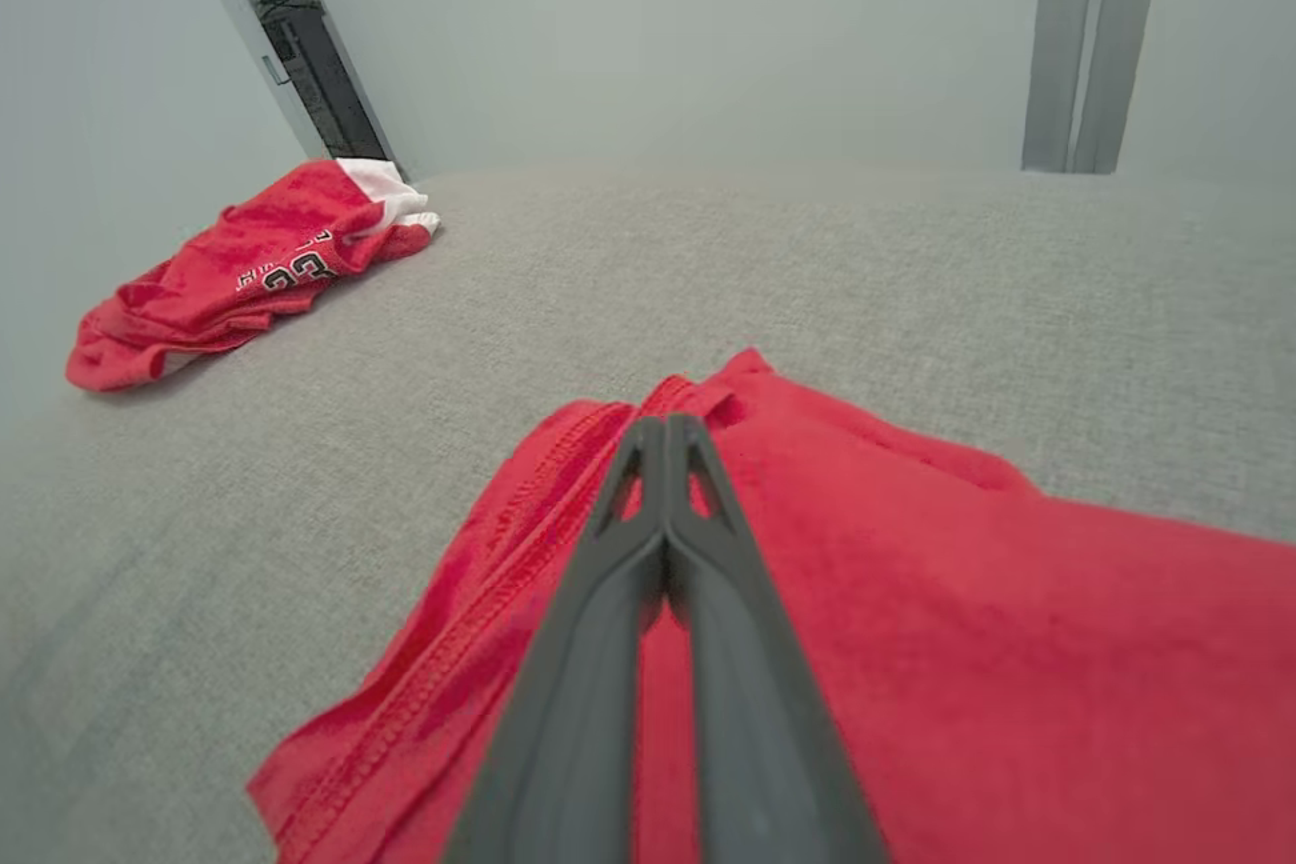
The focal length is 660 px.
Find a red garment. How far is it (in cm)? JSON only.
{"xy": [194, 299], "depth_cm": 37.6}
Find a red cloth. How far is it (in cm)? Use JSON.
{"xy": [1136, 688], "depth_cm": 11.0}
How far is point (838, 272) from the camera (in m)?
0.281
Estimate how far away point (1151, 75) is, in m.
0.502
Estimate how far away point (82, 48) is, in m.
0.664
